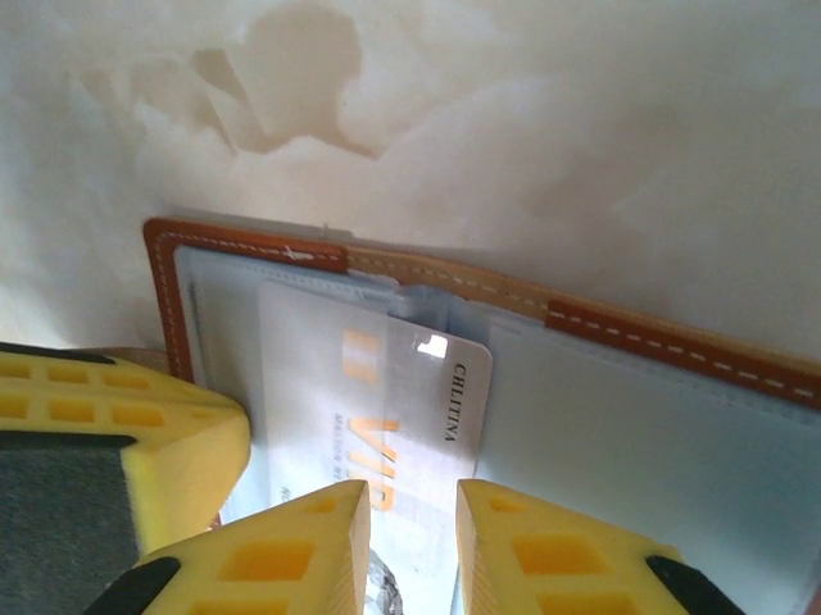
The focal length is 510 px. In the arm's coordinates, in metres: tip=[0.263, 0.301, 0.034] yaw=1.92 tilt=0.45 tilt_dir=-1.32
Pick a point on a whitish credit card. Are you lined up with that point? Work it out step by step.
Whitish credit card: at (385, 410)
Where the gripper would land: (448, 449)
Gap right in the picture ≈ -0.015 m
Gap up in the picture ≈ 0.005 m
Picture right, in the arm's axes = (cos(yaw), sin(yaw)) = (cos(1.92), sin(1.92)) = (-0.342, 0.940)
Picture up, in the arm's axes = (-sin(yaw), cos(yaw)) = (-0.940, -0.342)
Move = gap right × picture right + gap up × picture up = -0.015 × (-0.342, 0.940) + 0.005 × (-0.940, -0.342) = (0.000, -0.016) m
Target = tip + move = (0.263, 0.301) + (0.000, -0.016) = (0.263, 0.285) m
Distance to move = √(0.000² + (-0.016)²) = 0.016 m
Lined up (within 0.02 m)? 0.016 < 0.02, so yes
